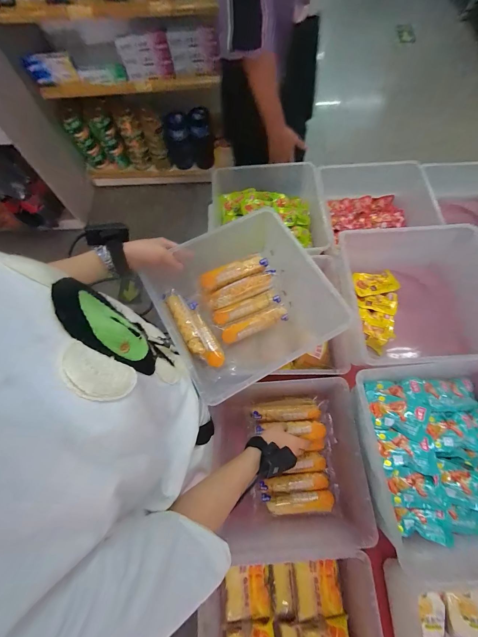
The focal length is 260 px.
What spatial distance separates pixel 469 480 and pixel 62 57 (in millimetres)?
2089

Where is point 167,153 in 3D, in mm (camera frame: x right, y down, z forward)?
(-429, -984, 1642)

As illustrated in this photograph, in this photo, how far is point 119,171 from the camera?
1804mm

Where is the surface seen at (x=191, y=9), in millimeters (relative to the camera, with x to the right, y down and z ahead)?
(-191, -1263, 1139)

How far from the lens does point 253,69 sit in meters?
0.66

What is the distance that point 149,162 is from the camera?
1.71 meters

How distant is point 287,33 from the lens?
738 mm

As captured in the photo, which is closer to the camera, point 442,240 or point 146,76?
point 442,240

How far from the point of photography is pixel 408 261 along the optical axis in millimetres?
646

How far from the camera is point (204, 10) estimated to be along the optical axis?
1.14 metres

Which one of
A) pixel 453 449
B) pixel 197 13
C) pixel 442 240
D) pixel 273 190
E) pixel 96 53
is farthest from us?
pixel 96 53

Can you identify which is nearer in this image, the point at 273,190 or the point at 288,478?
the point at 288,478

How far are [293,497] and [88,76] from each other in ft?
6.31

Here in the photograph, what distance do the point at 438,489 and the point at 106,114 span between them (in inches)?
79.86

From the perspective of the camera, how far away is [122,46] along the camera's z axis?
4.032 feet

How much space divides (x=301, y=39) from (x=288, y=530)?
1189mm

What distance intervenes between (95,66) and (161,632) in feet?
6.24

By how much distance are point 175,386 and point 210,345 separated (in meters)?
0.18

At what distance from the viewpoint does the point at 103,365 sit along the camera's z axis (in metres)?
0.23

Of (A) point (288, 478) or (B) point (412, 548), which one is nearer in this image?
(B) point (412, 548)

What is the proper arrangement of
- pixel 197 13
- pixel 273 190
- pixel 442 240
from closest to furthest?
1. pixel 442 240
2. pixel 273 190
3. pixel 197 13

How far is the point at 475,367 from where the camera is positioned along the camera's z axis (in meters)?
0.49

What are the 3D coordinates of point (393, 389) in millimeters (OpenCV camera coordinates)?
(292, 136, 490)
